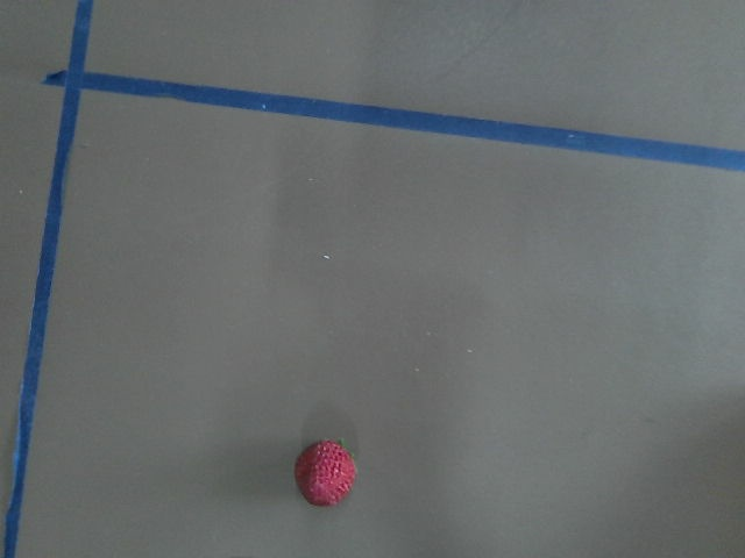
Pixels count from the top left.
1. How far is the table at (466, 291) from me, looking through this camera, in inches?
approx. 11.3 in
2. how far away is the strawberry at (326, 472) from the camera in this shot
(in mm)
approx. 268 mm
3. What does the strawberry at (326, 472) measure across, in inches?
approx. 1.2 in
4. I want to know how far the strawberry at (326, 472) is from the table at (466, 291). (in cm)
approx. 11.7 cm
